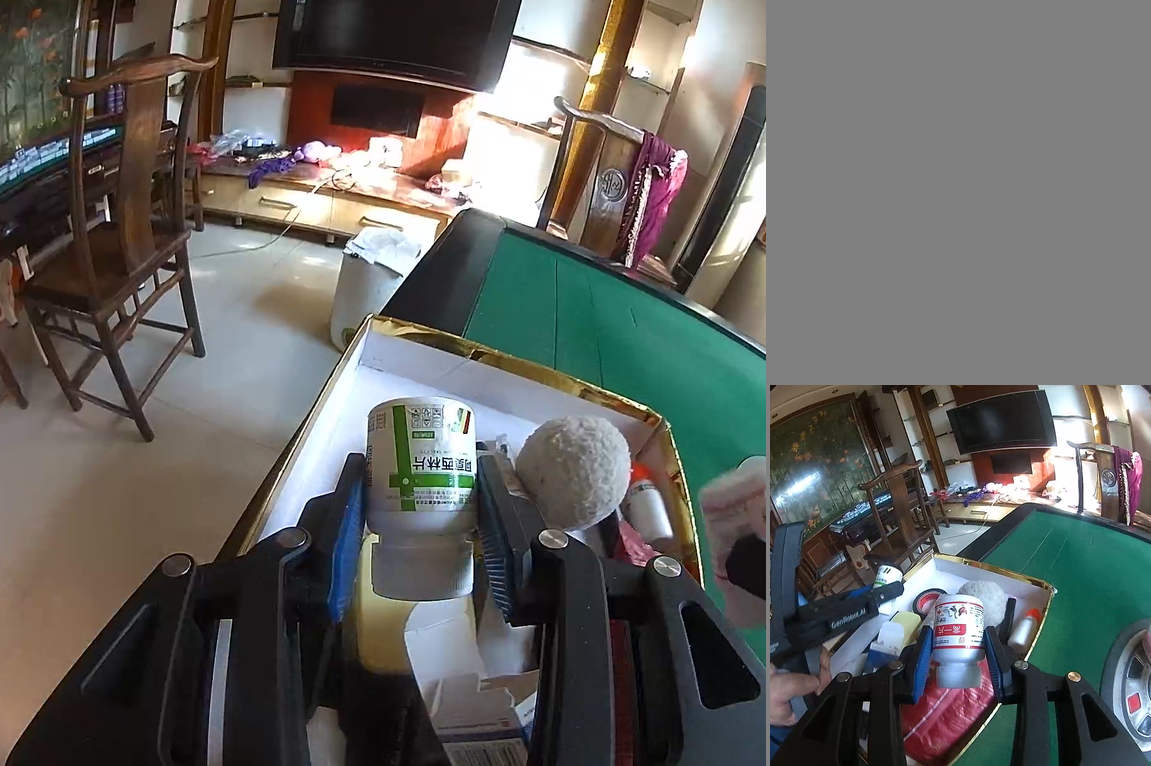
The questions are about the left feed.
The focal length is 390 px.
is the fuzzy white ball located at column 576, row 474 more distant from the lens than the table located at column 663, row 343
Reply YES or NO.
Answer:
NO.
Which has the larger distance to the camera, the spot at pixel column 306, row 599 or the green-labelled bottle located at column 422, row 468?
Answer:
The green-labelled bottle located at column 422, row 468.
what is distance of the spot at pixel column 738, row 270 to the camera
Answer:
Approximately 1292 mm.
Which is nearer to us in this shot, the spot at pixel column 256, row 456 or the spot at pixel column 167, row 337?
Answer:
The spot at pixel column 256, row 456.
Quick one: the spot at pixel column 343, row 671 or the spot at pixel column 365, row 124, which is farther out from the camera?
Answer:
The spot at pixel column 365, row 124.
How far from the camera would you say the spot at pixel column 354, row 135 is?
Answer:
Approximately 1879 mm.
